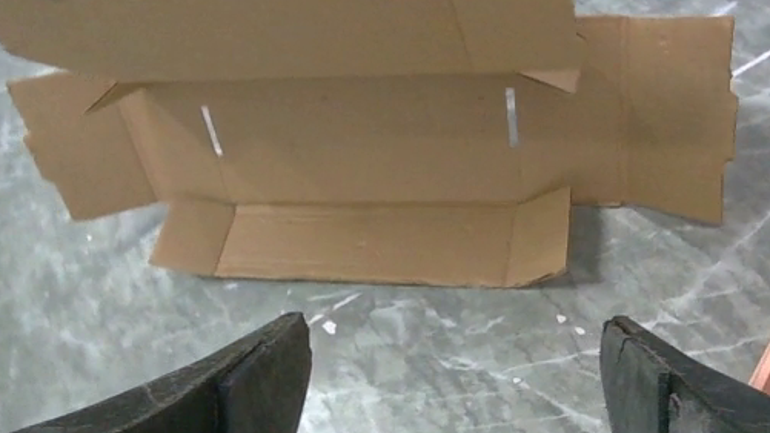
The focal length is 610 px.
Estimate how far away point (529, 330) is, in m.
0.285
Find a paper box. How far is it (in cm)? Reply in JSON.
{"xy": [361, 106], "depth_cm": 29.3}
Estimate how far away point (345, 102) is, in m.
0.292
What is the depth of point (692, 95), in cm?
25.4
